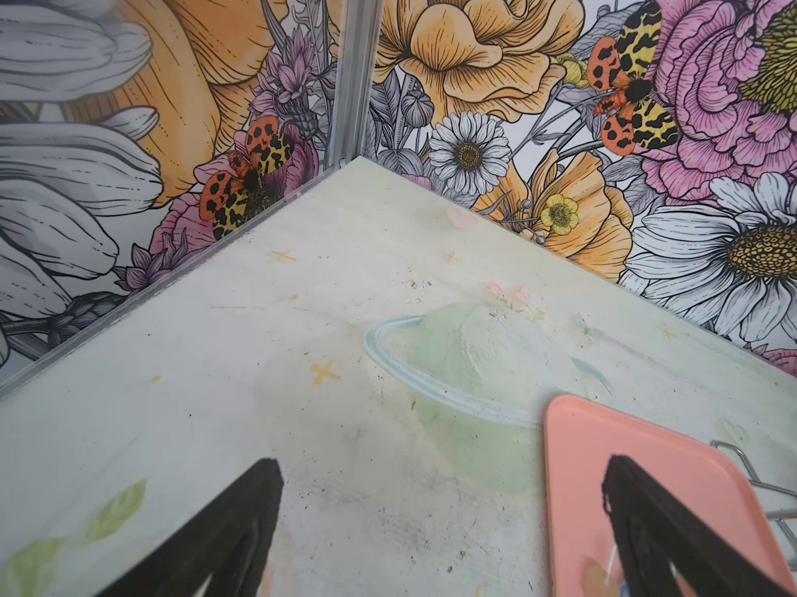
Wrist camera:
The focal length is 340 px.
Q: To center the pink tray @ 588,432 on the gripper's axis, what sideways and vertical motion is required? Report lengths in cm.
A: 13.5 to the right, 17.1 down
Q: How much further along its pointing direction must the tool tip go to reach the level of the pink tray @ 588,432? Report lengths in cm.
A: 16.5
